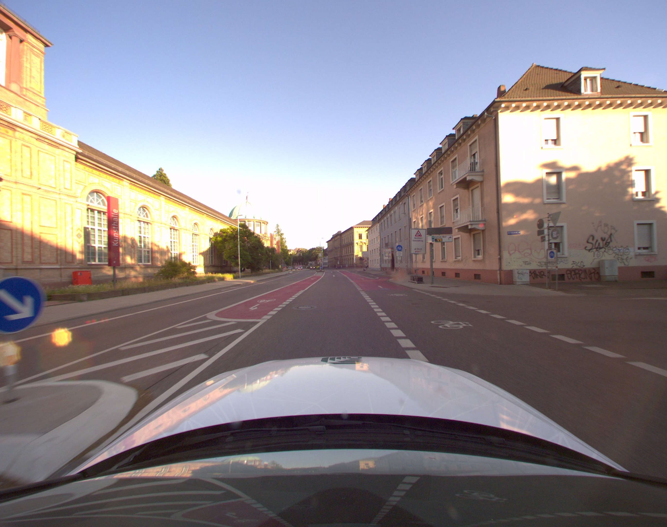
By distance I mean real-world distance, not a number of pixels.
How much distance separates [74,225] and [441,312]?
23.0 meters

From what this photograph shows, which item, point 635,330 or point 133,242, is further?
point 133,242

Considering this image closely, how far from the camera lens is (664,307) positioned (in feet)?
26.3

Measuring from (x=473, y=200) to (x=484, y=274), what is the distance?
18.6 ft

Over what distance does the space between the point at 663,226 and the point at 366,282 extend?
62.8 ft

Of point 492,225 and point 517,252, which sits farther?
point 492,225

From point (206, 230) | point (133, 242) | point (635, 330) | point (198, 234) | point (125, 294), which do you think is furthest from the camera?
point (206, 230)

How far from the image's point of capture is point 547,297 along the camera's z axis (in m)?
11.0

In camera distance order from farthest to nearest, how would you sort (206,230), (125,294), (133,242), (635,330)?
(206,230) > (133,242) > (125,294) > (635,330)

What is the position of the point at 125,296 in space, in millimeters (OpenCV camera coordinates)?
(-12512, 1997, 14666)

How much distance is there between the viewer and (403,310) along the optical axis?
7995 millimetres

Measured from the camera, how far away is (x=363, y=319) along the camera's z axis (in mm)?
6941

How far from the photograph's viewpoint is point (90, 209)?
19.0m

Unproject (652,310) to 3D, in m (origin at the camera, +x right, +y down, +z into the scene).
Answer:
(9.61, 1.47, 7.64)

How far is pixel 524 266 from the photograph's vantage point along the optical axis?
51.2ft

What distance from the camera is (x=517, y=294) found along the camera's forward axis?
1207cm

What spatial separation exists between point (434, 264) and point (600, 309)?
750 inches

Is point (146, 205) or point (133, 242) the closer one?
point (133, 242)

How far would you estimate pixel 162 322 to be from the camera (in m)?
7.55

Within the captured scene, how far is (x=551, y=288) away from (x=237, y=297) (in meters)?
16.8

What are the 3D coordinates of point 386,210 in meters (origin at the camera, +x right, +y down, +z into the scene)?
(10.10, -10.48, 51.84)

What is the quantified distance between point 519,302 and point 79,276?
24.7 metres

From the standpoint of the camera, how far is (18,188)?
13.9 meters
